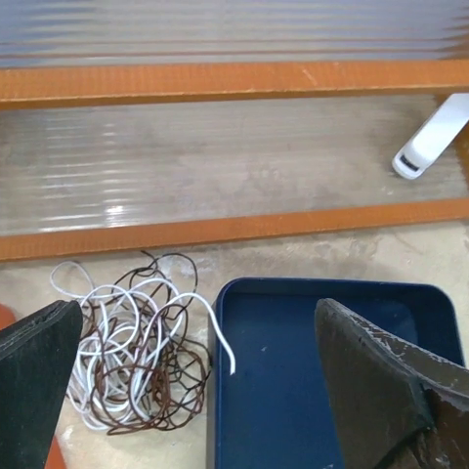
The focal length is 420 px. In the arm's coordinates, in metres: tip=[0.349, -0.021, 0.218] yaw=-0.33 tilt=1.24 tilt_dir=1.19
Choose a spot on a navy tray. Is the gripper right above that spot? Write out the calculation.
Navy tray: pixel (271, 419)
Where the gripper would land: (174, 367)
Error right in the picture ≈ 0.077 m
Error up in the picture ≈ -0.036 m
Picture right, in the arm's axes = (cos(yaw), sin(yaw)) = (cos(-0.33), sin(-0.33)) = (0.946, -0.324)
Picture up, in the arm's axes = (-sin(yaw), cos(yaw)) = (0.324, 0.946)
Move = error right · picture right + error up · picture up = 0.077 · (0.946, -0.324) + (-0.036) · (0.324, 0.946) = (0.061, -0.059) m
Goal = tip + move = (0.349, -0.021) + (0.061, -0.059) = (0.410, -0.080) m
Distance to move = √(0.061² + (-0.059)²) = 0.085 m
Lined up (within 0.02 m)? 0.085 ≥ 0.02, so no
